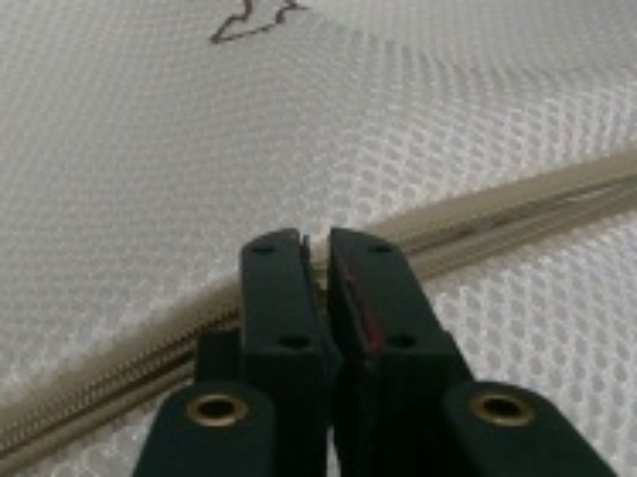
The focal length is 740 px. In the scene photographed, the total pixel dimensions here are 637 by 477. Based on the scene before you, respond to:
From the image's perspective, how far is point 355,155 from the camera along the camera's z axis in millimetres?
147

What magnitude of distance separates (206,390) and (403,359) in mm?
20

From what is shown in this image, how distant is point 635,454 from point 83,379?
3.66 inches

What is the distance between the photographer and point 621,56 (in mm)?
232

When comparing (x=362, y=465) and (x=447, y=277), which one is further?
(x=447, y=277)

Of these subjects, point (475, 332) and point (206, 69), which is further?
point (206, 69)

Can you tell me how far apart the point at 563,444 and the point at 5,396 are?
0.079 metres

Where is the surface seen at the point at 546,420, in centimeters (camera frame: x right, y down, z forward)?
(2.1, 1.7, 7.1)

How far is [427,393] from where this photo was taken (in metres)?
0.077

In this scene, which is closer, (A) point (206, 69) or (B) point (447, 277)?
(B) point (447, 277)

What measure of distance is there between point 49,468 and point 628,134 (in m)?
0.144

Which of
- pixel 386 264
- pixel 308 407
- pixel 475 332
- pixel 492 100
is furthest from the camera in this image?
pixel 492 100

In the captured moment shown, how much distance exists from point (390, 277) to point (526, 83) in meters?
0.098

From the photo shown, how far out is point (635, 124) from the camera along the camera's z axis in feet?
0.588

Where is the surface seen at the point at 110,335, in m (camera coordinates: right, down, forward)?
(-0.032, 0.015, 0.111)

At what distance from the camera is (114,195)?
0.557ft

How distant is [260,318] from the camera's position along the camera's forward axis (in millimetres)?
83

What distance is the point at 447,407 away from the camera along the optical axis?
72 millimetres

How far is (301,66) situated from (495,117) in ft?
0.159

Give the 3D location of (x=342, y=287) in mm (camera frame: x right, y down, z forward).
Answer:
(3, 6, 94)

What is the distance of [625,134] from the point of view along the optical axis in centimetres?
17.8

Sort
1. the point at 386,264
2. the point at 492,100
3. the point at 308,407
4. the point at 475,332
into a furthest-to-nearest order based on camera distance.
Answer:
the point at 492,100, the point at 475,332, the point at 386,264, the point at 308,407

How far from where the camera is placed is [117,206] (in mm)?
166
